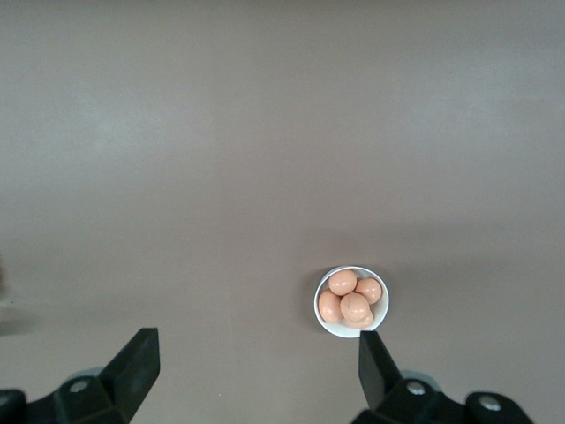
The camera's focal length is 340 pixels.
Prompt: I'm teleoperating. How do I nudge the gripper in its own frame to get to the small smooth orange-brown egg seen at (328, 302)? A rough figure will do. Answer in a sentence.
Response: Shift 83 mm to the right, 122 mm down and 358 mm forward.

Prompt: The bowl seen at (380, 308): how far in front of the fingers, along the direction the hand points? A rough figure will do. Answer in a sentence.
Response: Along the tool axis, the bowl seen at (380, 308) sits beyond the tool tip by 365 mm.

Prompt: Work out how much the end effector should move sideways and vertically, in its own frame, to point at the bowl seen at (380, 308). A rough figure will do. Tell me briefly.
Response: Go 166 mm to the right and 135 mm down.

